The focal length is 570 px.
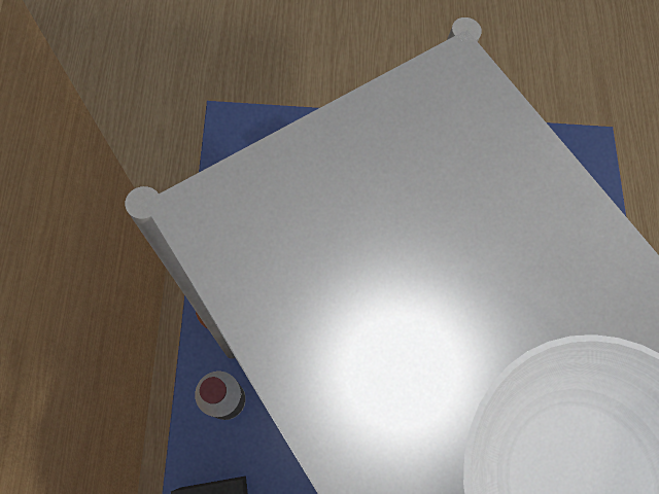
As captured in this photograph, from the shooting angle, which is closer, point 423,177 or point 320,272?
point 320,272

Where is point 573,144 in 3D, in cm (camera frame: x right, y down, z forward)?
(42.5, -17.9, 99.9)

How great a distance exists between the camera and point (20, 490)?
0.844 meters

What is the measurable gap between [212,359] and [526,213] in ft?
1.997

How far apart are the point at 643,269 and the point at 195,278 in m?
0.250

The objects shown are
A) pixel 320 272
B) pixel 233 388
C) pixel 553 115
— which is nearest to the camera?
pixel 320 272

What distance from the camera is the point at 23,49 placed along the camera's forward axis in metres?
0.787

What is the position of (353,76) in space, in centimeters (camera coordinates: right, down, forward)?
(8.4, -59.4, 199.8)

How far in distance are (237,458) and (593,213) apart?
62.5 centimetres

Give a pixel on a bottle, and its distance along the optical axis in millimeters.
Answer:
(219, 395), 661 millimeters

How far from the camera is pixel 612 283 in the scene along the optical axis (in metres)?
0.321

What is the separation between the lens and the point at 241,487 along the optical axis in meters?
0.718

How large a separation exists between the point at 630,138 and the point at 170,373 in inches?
67.50

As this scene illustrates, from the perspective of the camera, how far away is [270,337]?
0.298m

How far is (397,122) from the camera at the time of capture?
34.4 cm

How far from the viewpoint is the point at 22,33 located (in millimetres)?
781

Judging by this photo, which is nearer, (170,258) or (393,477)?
(393,477)

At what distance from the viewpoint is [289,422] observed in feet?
0.934
